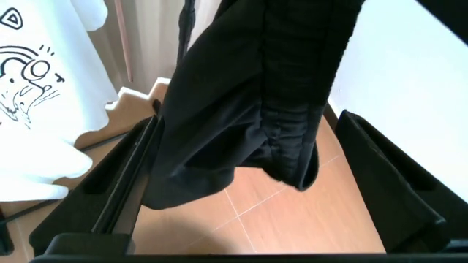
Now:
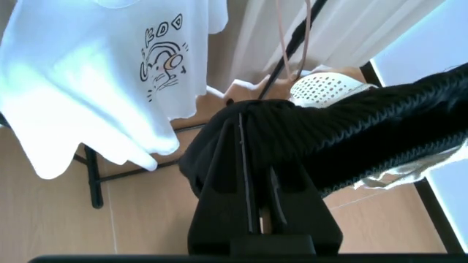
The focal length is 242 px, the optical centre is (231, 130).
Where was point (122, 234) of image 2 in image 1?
out of view
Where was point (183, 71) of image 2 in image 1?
[61, 80]
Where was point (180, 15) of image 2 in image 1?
[14, 10]
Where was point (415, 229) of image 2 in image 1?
[353, 195]
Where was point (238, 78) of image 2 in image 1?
[161, 76]
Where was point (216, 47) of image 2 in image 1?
[119, 45]
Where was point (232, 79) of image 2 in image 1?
[154, 77]
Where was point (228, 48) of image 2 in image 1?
[133, 45]
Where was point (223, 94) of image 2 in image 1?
[147, 95]
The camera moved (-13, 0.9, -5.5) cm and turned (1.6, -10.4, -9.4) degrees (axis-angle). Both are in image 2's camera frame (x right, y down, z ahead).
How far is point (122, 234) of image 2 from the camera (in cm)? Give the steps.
Match in image 1: out of view, so can't triangulate
Estimated depth ≈ 108.1 cm
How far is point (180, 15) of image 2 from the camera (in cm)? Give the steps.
Match in image 1: (14, 10)
Lens distortion: small
With the camera's turn undone = (14, 10) rotated by (-1.6, 10.4, 9.4) degrees = (103, 6)
Disparity in x = 103 - 180 = -77 px
Pixels from centre = 103 - 231 = -128 px
Depth = (focal length × move right - pixels from centre × move ahead) / disparity = (242 × (-13) - (-128) × (-5.5)) / (-77) = (-3146 - 704) / (-77) = -3850 / (-77) = 50.0 cm
